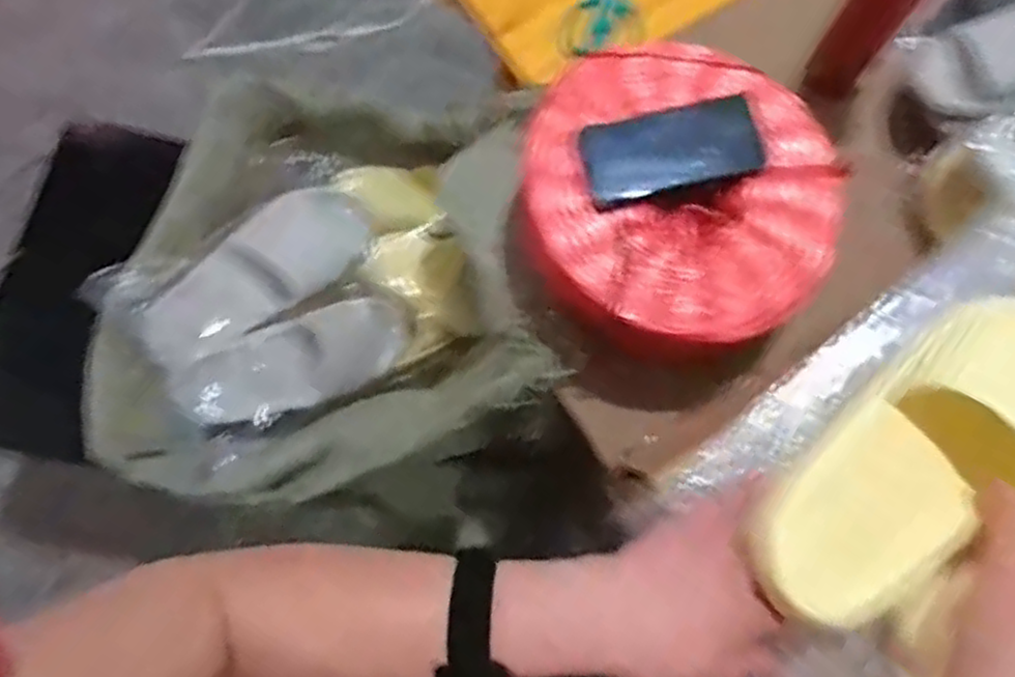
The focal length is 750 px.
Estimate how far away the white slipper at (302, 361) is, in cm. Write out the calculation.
Edge pixels: (177, 407), (409, 326)
True size across the line of sight ≈ 27.3 cm
Size in pixels = sqrt((409 - 177)^2 + (407 - 326)^2) = 246 px
Depth = focal length * true size / size in pixels = 750 * 27.3 / 246 = 83.2 cm
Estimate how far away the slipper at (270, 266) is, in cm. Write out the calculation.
Edge pixels: (146, 347), (358, 205)
True size across the line of sight ≈ 28.5 cm
Size in pixels = sqrt((358 - 146)^2 + (347 - 205)^2) = 255 px
Depth = focal length * true size / size in pixels = 750 * 28.5 / 255 = 83.8 cm
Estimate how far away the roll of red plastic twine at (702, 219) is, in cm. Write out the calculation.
Edge pixels: (518, 198), (846, 198)
True size across the line of sight ≈ 30.1 cm
Size in pixels = 846 - 518 = 328 px
Depth = focal length * true size / size in pixels = 750 * 30.1 / 328 = 68.8 cm
